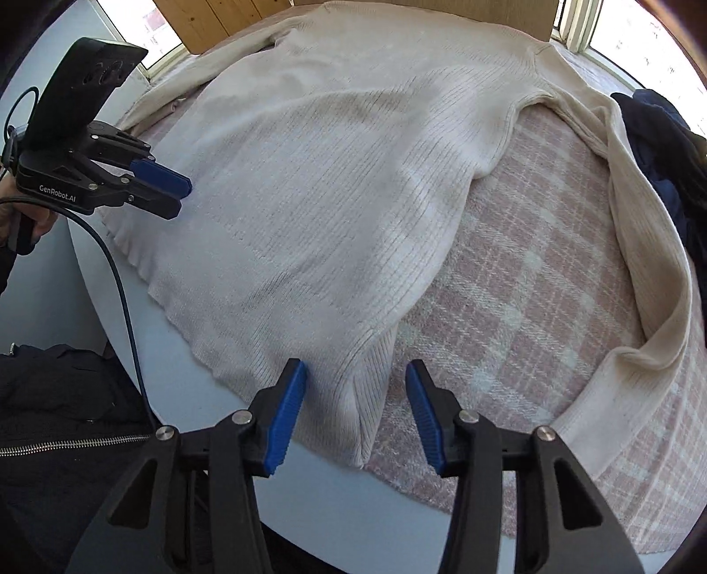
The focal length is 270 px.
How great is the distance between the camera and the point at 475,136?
14.2cm

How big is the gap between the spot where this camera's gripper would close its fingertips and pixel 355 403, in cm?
1.8

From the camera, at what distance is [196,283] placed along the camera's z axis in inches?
6.44

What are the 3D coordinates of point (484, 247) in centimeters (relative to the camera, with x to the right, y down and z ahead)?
(7.8, -2.7, 14.8)

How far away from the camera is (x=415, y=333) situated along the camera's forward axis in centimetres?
14.1

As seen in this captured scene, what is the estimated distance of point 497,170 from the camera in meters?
0.161

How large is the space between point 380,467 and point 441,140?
7.42 inches

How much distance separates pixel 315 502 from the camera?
122mm

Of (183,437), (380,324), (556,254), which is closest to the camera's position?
(183,437)

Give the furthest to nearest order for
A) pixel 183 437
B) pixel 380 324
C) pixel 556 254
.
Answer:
pixel 556 254 → pixel 380 324 → pixel 183 437

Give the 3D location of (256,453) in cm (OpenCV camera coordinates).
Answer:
(-2.7, 4.5, 6.3)

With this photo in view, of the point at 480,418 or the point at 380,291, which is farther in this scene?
the point at 380,291

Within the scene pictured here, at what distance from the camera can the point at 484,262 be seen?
14.6cm

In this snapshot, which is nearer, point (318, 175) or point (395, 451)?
point (395, 451)

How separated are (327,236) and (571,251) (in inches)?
6.38

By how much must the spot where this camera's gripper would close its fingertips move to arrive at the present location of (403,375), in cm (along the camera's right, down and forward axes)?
(2.5, 0.7, 0.7)

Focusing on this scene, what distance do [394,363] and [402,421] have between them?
0.106ft

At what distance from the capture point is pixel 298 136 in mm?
175

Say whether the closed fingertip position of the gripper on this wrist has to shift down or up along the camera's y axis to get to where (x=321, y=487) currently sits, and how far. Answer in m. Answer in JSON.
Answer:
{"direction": "down", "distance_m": 0.075}

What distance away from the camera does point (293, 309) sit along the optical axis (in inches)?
5.47

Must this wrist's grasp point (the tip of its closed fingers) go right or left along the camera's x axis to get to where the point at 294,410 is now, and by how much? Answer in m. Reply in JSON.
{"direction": "left", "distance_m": 0.025}

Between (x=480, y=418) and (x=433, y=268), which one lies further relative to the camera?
(x=433, y=268)

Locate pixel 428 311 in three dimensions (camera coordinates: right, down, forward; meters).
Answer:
(0.041, 0.010, 0.143)

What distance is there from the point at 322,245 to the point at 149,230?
7.08 inches

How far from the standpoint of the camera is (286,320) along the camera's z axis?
13.8cm

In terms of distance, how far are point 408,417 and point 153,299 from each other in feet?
0.660

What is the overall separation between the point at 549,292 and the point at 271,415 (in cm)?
16.2
